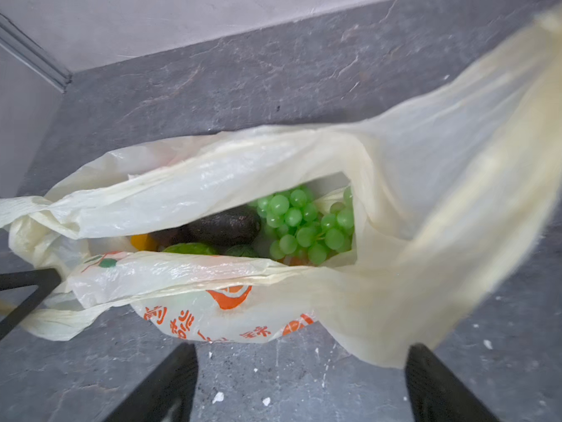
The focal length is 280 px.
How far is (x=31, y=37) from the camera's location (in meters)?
0.609

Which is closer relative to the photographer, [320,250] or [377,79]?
[320,250]

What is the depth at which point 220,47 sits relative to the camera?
50.1 centimetres

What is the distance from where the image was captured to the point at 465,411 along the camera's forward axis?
0.062 metres

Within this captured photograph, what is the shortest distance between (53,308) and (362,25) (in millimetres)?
499

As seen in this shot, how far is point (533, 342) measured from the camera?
220 mm

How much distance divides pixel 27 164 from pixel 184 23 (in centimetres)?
44.7

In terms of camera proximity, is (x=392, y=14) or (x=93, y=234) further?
(x=392, y=14)

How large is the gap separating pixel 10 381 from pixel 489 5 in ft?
2.565

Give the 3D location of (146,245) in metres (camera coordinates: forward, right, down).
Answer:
(0.325, -0.147, 0.034)

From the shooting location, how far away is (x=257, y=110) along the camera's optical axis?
1.366 feet

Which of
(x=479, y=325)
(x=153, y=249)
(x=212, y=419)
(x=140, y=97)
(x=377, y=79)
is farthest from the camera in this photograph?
(x=140, y=97)

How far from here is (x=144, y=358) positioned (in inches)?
13.56

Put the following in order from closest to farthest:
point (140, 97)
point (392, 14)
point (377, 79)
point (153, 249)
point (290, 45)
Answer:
point (153, 249), point (377, 79), point (392, 14), point (290, 45), point (140, 97)

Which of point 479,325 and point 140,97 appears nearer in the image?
point 479,325

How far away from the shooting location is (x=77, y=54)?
632 mm

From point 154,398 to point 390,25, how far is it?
47.2 cm

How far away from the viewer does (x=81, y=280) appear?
0.869ft

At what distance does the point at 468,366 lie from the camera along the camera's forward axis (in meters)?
0.231

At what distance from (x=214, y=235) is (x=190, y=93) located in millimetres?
284

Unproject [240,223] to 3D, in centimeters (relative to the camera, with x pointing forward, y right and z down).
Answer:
(30.9, -4.3, 1.1)

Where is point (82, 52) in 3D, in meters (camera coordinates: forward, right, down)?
(0.624, -0.427, -0.324)

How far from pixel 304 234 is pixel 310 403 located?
14.5 cm
